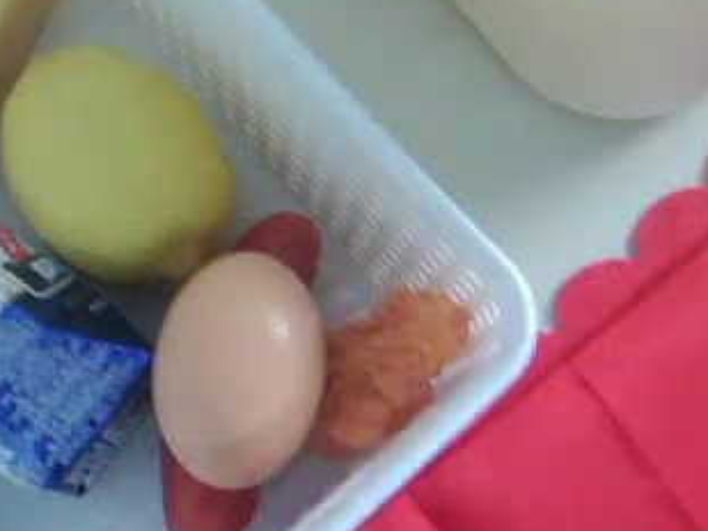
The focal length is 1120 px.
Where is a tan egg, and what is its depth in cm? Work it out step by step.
Location: (241, 342)
Endpoints: (239, 252), (239, 488)
Apparent size = 488 - 252 = 236 px
True size ≈ 5.6 cm
Distance = focal length × true size / apparent size = 1120 × 5.6 / 236 = 26.6 cm
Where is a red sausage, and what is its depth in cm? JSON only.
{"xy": [207, 518], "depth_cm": 29.3}
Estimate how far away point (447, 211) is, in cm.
25.0
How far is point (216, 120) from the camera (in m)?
0.33
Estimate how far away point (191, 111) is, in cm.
29.2
